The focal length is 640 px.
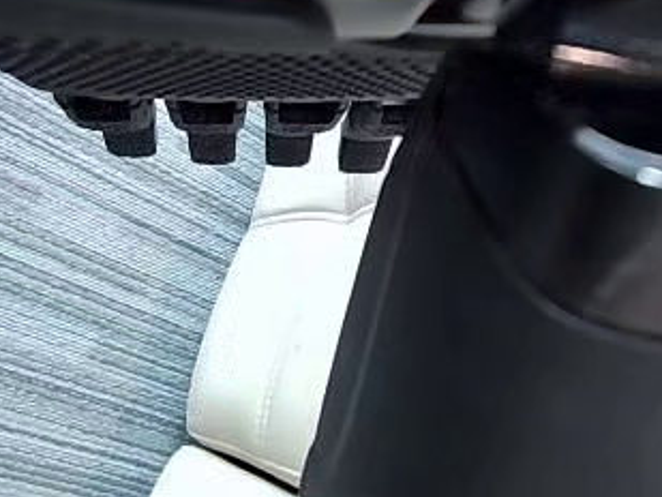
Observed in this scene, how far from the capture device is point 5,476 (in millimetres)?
536

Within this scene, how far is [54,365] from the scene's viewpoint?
0.562m

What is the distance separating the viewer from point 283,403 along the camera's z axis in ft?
1.459

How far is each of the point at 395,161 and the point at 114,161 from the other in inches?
22.69

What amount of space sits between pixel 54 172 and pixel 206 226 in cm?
16.2

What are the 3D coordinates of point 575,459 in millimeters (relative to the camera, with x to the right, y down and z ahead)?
(19, 17, 53)

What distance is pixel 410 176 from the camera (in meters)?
0.062

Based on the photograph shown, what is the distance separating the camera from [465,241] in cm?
5.5

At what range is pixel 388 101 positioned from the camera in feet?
0.277

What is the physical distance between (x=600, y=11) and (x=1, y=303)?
22.77 inches

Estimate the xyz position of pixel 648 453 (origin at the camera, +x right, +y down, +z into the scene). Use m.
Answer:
(0.024, 0.016, 0.052)

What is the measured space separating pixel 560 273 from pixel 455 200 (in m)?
0.011

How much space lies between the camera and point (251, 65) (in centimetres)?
7.1

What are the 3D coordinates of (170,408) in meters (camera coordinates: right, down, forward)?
(-0.164, 0.162, 0.631)

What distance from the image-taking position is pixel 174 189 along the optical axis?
635mm

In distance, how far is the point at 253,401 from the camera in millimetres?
470

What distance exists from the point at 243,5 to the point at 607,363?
0.040m

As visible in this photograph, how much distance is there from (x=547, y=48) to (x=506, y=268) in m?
0.018
